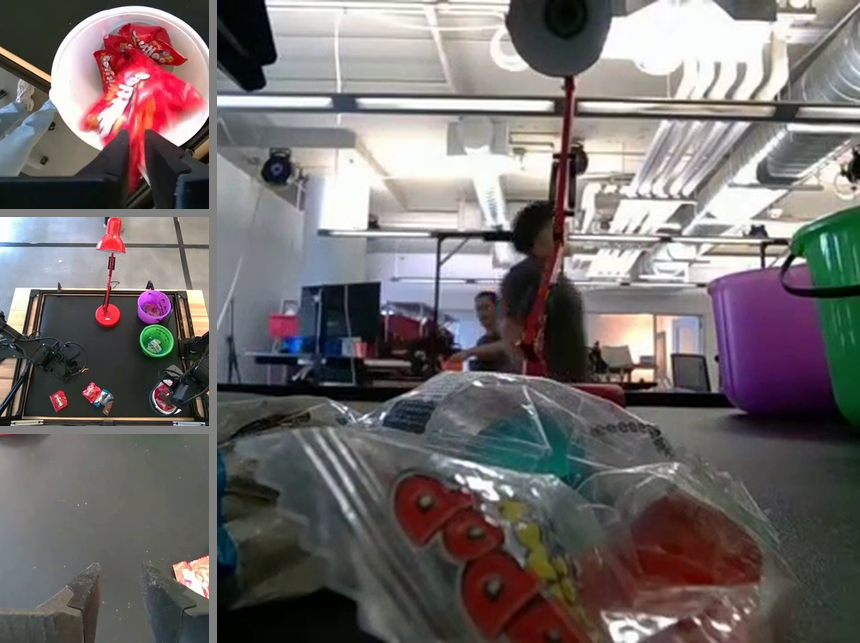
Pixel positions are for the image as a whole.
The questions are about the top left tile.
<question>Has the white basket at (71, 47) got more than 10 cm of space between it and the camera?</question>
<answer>Yes</answer>
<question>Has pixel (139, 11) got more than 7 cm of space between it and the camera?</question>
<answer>Yes</answer>
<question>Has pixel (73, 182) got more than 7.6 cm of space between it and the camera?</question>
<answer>No</answer>
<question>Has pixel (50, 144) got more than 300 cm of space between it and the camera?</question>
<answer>No</answer>
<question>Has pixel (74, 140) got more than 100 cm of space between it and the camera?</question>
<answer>Yes</answer>
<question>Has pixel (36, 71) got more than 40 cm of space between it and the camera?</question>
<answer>No</answer>
